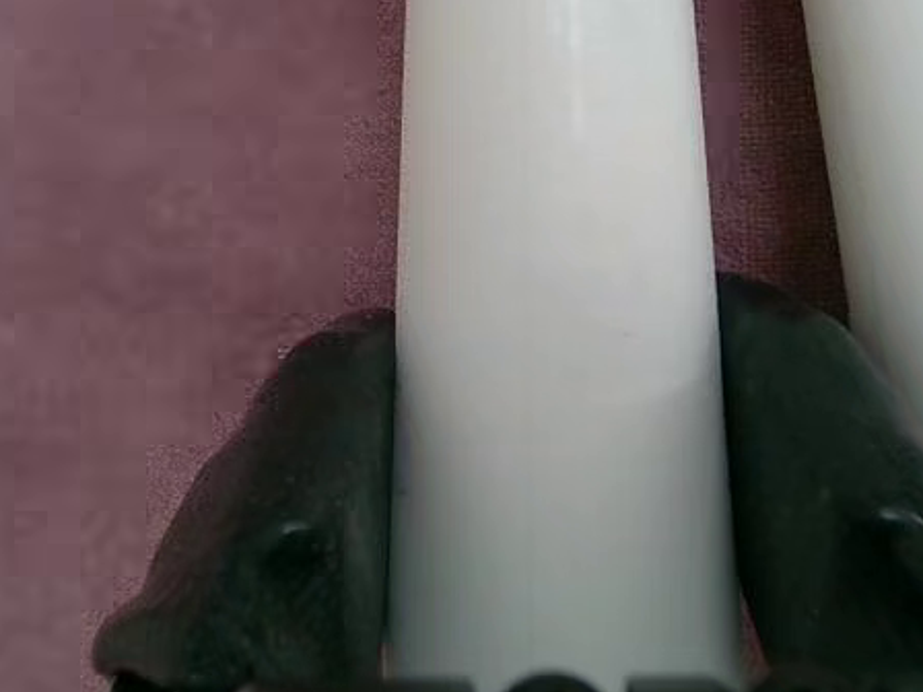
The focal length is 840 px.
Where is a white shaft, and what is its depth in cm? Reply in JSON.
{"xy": [561, 505], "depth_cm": 7.4}
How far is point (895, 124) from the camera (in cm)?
8.8
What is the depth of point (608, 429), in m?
0.075
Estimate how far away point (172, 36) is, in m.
0.137
